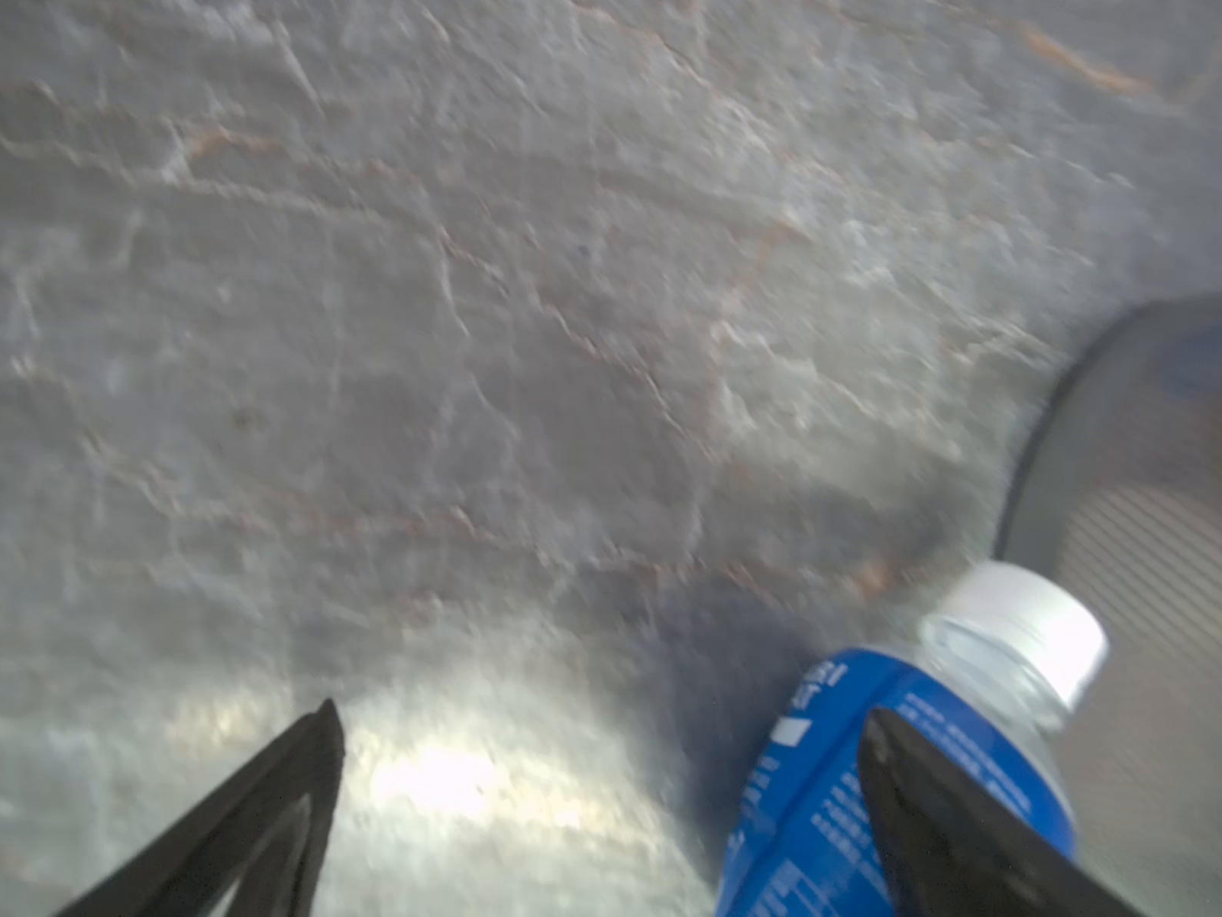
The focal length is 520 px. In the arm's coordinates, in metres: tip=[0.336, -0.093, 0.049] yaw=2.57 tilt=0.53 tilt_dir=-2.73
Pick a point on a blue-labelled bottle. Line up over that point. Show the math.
Blue-labelled bottle: pixel (787, 873)
Spot straight below the gripper: (536, 665)
Error right in the image ≈ 0.040 m
Error up in the image ≈ -0.028 m
Image right, in the arm's axes = (cos(yaw), sin(yaw)) = (cos(2.57), sin(2.57)) = (-0.841, 0.541)
Image up, in the arm's axes = (-sin(yaw), cos(yaw)) = (-0.541, -0.841)
Move = error right × image right + error up × image up = 0.040 × (-0.841, 0.541) + (-0.028) × (-0.541, -0.841) = (-0.018, 0.045) m
Goal = tip + move = (0.336, -0.093) + (-0.018, 0.045) = (0.318, -0.048) m
Distance to move = √((-0.018)² + 0.045²) = 0.048 m
Lined up before the move (within 0.02 m)? 0.048 ≥ 0.02, so no
